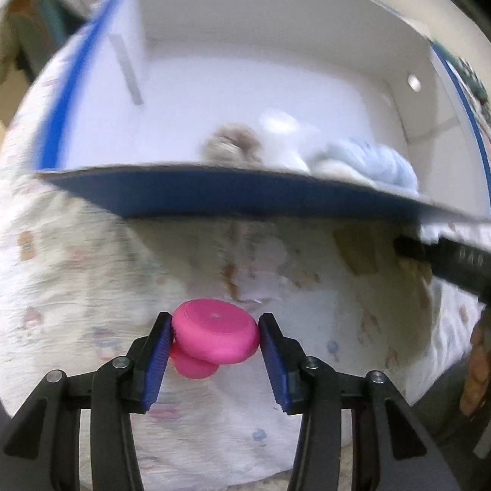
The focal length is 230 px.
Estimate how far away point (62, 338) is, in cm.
14.9
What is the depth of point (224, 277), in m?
0.17
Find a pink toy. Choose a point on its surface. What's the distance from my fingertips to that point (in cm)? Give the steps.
Where the fingertips would meet: at (215, 317), depth ≈ 13.1 cm
Pink toy: at (214, 335), depth ≈ 10.0 cm
Ahead = object depth − fingertip depth = 10.0 − 13.1 = -3.1 cm
Right of the fingertips ≈ 0.0 cm
Down from the fingertips ≈ 0.1 cm
Total distance = √(ahead² + right² + down²) = √((-3.1)² + 0.0² + 0.1²) = 3.1 cm
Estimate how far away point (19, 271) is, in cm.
15.3
